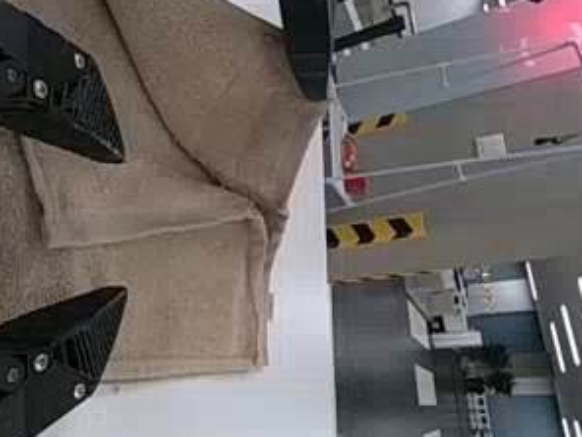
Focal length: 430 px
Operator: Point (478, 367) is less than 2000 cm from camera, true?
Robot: yes
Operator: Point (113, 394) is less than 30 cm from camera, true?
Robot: yes
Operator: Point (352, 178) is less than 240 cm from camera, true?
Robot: yes
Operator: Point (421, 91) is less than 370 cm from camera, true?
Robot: yes
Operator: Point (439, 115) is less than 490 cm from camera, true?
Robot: yes
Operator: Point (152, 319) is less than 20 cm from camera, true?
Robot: no
